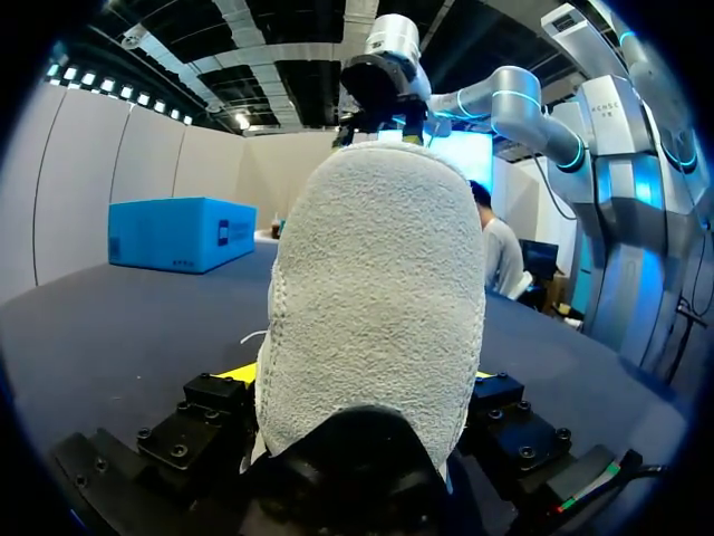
From the camera, how far is the spot at <518, 214>?
A) 4.42 m
B) 8.65 m
C) 16.95 m
D) 2.26 m
=> D)
How far away does the spot at <482, 208> sit from the point where this was shot?
A) 1.48 m
B) 0.99 m
=> B)
Give the 3D distance separating the spot at <514, 336> and the spot at <194, 144>.
A) 2.86 m
B) 4.78 m
=> A)
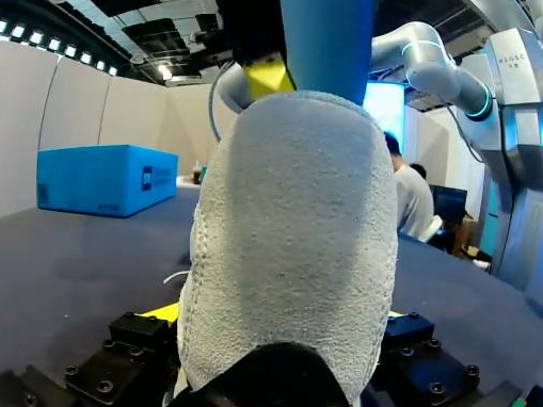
From the camera, how far is the spot at <158, 156>?
A) 0.52 m
B) 0.82 m
C) 1.32 m
=> A)
How far away does the spot at <431, 310> sit from the point where this was shot?
A) 0.09 m
B) 0.16 m
C) 0.05 m
=> B)
Give the 3D distance separating the spot at <420, 153> and the spot at <400, 334>.
A) 5.76 m
B) 23.53 m
C) 2.85 m
D) 11.65 m
=> C)
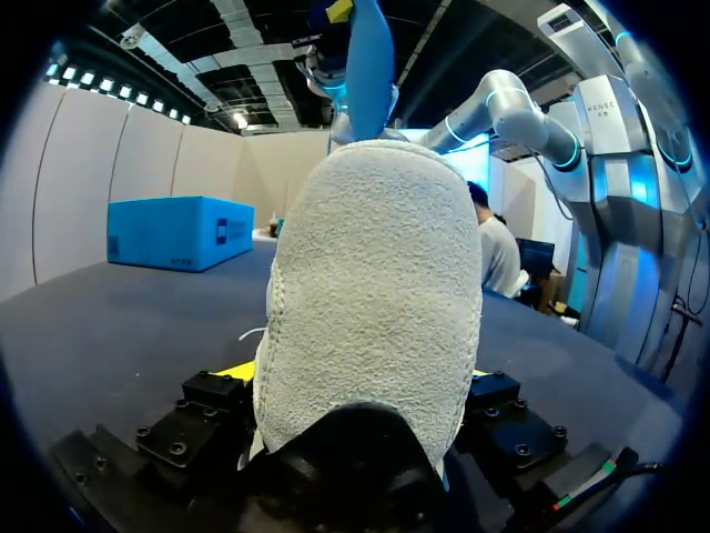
From the camera, how far is the spot at <457, 314>?
A) 0.06 m
B) 0.12 m
C) 0.44 m
D) 0.23 m
=> A)
How far away does the spot at <259, 223> sit from the point where this was shot?
A) 0.73 m
B) 2.48 m
C) 1.35 m
D) 0.40 m
=> B)
Give the 3D distance separating the spot at <457, 314> and the spot at <259, 223>.
A) 2.71 m
B) 4.37 m
=> A)
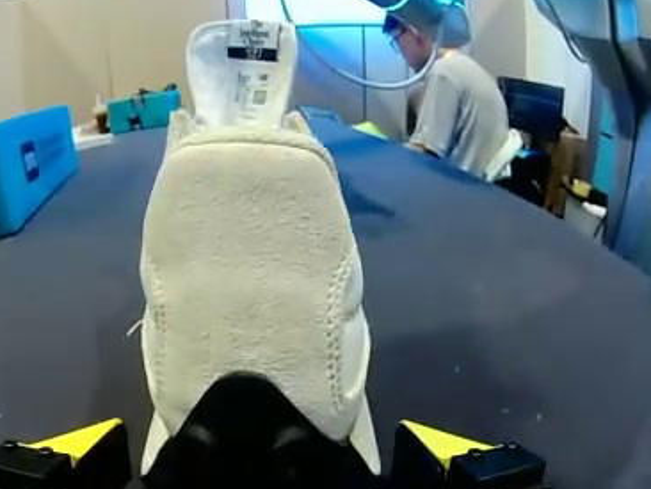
From the camera, how far is the spot at <9, 223>?
A) 0.66 m
B) 0.33 m
=> B)
How far away does the spot at <82, 194> sit from the point where this was shot?
A) 0.46 m
B) 0.66 m
=> A)
Give the 3D distance separating the spot at <109, 338> and the spot at <552, 73>.
A) 1.92 m
B) 6.14 m
C) 3.43 m
D) 10.99 m
=> C)
